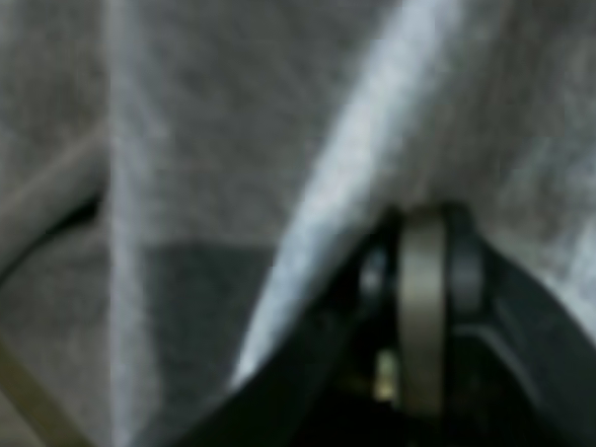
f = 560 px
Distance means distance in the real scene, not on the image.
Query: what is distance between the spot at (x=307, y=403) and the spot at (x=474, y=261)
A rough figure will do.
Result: approx. 37 millimetres
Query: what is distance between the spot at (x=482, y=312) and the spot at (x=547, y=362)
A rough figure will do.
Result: approx. 17 millimetres
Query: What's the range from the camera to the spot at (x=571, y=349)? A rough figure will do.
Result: approx. 68 millimetres
